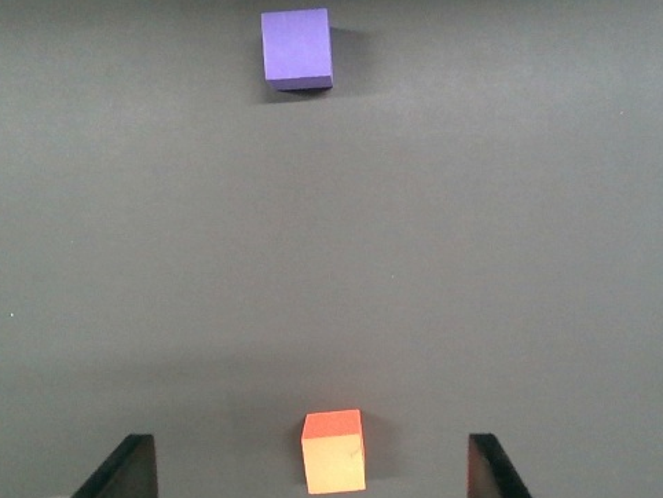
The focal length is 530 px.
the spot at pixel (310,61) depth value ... 19.5 inches
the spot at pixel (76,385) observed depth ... 23.6 inches
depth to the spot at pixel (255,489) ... 23.8 inches
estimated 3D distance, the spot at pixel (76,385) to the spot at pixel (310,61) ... 17.3 inches
